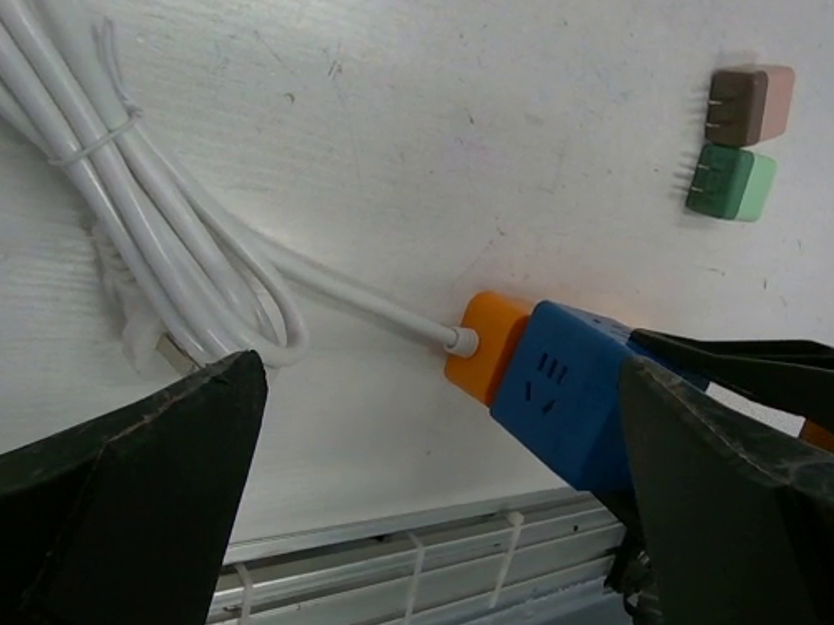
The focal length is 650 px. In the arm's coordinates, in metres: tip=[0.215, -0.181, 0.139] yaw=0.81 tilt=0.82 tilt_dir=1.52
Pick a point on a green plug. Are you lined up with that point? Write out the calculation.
Green plug: at (730, 189)
Going straight down, the gripper lands at: (261, 256)
Gap right in the image ≈ 0.268 m
Gap up in the image ≈ -0.012 m, after correcting for the viewing angle (in raw pixels, the point is above the landing spot)
Image right, in the arm's axes = (cos(yaw), sin(yaw)) = (cos(0.81), sin(0.81)) = (0.689, 0.724)
Image up, in the arm's axes = (-sin(yaw), cos(yaw)) = (-0.724, 0.689)
Move = gap right × image right + gap up × image up = 0.268 × (0.689, 0.724) + (-0.012) × (-0.724, 0.689) = (0.193, 0.186) m
Goal = tip + move = (0.215, -0.181) + (0.193, 0.186) = (0.408, 0.005) m
Distance to move = √(0.193² + 0.186²) = 0.268 m
Lined up (within 0.02 m)? 0.268 ≥ 0.02, so no
